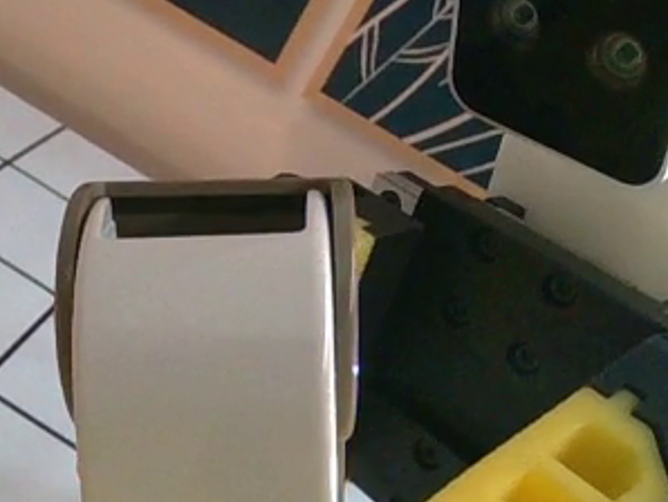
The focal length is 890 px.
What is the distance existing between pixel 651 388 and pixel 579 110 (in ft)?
0.14

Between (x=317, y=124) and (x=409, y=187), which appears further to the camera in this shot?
(x=317, y=124)

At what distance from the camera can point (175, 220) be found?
0.08m

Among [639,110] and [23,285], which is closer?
[639,110]

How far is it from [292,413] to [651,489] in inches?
2.80

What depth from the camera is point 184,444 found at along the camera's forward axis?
7.3 centimetres

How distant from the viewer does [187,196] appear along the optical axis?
0.270 feet

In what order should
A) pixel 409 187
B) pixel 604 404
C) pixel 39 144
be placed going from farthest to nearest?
pixel 39 144
pixel 409 187
pixel 604 404

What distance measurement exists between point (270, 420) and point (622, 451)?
74 millimetres

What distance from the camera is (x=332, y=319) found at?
0.246 ft

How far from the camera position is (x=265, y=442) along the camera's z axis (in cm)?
7.3

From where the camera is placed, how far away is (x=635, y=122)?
0.14m

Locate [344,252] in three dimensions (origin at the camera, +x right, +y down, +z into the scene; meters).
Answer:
(0.001, 0.000, 0.081)

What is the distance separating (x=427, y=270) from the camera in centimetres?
17.8

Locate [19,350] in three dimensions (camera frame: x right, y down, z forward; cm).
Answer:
(-17.3, 5.5, 46.6)

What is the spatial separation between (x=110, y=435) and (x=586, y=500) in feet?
0.24

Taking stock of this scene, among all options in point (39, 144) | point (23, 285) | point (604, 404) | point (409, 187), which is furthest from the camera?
point (39, 144)

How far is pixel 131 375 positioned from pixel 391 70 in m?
0.65

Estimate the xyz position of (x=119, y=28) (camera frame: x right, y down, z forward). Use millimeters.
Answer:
(-177, -184, 720)

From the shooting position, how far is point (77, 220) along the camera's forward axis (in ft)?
0.26

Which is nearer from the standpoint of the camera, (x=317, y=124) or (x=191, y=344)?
(x=191, y=344)

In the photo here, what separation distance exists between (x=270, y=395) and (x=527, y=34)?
9.3 cm

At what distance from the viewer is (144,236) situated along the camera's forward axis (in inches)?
3.24
